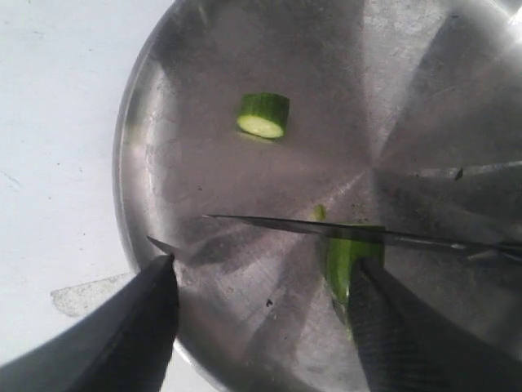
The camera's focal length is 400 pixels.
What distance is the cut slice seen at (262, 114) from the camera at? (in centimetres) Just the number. 16.7
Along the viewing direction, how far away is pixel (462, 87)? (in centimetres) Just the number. 20.2
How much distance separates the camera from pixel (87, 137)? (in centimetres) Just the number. 21.3
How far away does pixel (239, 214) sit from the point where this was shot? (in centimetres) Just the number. 19.0
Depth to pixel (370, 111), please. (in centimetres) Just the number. 19.8
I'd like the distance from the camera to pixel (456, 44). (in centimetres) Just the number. 20.1
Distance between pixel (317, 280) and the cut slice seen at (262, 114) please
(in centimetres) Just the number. 8.3
